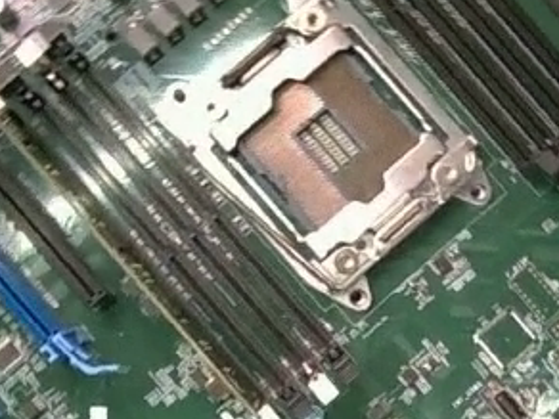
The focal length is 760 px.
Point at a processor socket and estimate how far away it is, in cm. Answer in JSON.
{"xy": [322, 134], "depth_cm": 26.4}
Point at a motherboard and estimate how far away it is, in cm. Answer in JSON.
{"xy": [156, 240], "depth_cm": 26.1}
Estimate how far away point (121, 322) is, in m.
0.27
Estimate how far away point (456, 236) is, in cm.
26.6
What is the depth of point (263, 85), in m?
0.26
